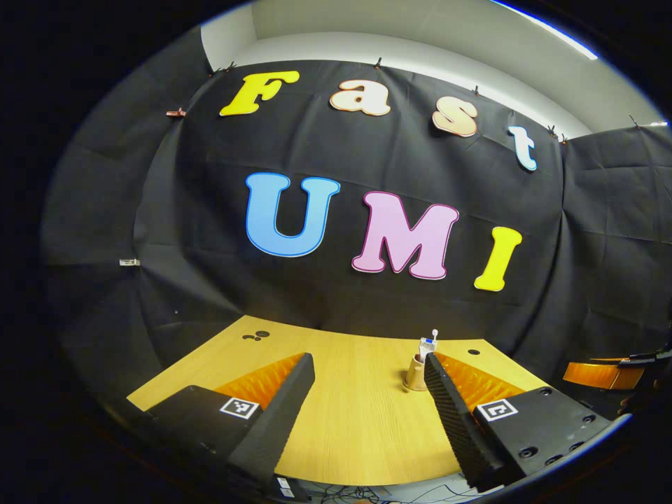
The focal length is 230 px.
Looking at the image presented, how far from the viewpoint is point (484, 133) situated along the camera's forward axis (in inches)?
24.91

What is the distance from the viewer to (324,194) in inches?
28.24

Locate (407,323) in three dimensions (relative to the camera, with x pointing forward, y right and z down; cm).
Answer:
(80.5, 27.1, 32.1)

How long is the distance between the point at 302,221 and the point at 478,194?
2.117ft

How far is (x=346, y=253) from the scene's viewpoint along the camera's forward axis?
75.4cm

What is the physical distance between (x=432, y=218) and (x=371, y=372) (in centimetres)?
61.5

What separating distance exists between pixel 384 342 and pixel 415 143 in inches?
34.08

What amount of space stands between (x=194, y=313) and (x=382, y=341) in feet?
2.552

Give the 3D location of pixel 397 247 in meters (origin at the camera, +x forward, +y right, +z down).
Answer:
(0.735, 0.206, -0.018)

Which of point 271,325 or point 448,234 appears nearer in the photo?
point 448,234

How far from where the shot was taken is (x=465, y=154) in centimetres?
66.0

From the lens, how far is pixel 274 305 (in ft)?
2.801

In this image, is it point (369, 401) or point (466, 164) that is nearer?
point (369, 401)

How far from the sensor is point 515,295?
0.731 meters

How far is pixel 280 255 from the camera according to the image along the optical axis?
0.754 metres

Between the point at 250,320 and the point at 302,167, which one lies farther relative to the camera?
the point at 250,320

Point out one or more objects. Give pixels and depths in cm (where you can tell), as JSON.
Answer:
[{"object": "cup", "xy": [415, 375], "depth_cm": 49.2}, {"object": "toothbrush", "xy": [431, 343]}]

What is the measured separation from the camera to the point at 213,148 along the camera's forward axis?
28.19 inches
